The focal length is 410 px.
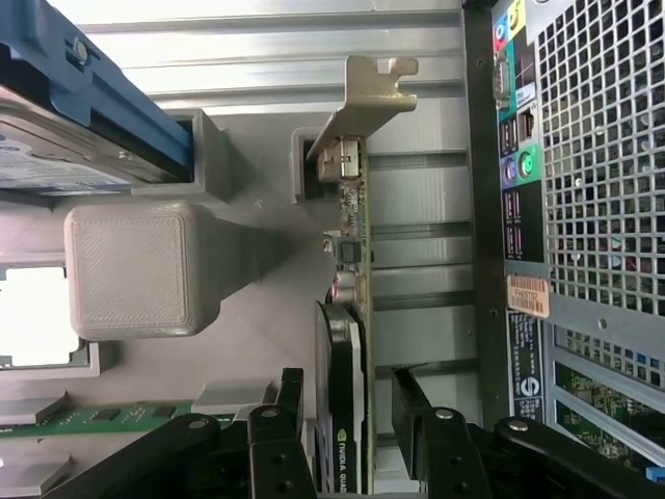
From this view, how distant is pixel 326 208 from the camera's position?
22.5 centimetres

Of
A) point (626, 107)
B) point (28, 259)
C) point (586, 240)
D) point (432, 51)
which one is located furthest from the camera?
point (432, 51)

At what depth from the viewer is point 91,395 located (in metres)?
0.220

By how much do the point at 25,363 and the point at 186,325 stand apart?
180 mm

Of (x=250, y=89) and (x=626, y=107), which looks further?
(x=250, y=89)

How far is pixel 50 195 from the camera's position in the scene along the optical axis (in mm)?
210

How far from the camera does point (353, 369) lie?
5.84 inches

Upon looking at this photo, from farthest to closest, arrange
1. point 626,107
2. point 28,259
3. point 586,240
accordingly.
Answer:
point 28,259 → point 586,240 → point 626,107

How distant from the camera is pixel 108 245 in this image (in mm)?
82

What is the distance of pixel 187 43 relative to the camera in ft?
0.738

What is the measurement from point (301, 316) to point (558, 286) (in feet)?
0.417

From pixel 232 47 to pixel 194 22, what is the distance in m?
0.025

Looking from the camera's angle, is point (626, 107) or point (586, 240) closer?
point (626, 107)

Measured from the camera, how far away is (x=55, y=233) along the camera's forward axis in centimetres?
21.6

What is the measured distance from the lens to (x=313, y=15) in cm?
22.6

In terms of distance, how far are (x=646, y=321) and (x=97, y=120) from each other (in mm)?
170

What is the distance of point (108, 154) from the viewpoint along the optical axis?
13.2 cm

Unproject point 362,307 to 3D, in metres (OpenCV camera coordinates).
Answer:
(0.011, 0.020, 0.151)

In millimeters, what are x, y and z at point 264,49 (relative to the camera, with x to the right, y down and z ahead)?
(-37, -114, 226)

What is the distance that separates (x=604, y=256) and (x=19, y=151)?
0.638 feet

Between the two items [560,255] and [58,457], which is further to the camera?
[58,457]

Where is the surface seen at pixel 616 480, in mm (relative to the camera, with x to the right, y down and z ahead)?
(54, 43, 77)

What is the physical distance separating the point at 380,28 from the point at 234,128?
0.325 ft
